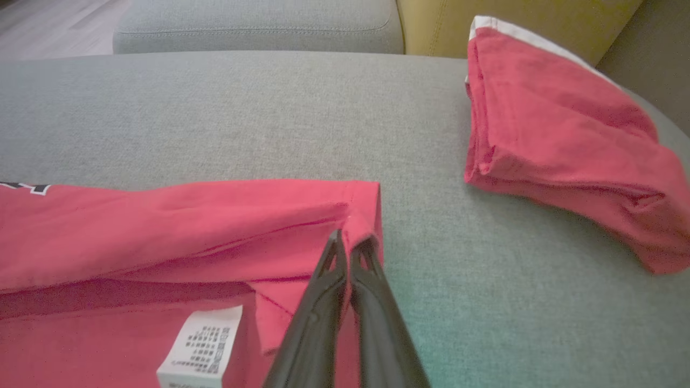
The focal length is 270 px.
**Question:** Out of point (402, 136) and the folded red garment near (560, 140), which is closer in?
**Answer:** folded red garment near (560, 140)

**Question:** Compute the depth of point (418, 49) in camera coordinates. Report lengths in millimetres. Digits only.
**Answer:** 455

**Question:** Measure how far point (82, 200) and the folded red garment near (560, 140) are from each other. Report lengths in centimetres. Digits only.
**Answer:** 29.5

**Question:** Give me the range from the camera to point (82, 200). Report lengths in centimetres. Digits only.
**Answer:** 16.2

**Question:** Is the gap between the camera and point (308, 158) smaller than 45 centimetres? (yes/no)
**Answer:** yes

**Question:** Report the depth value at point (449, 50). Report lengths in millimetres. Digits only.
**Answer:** 413

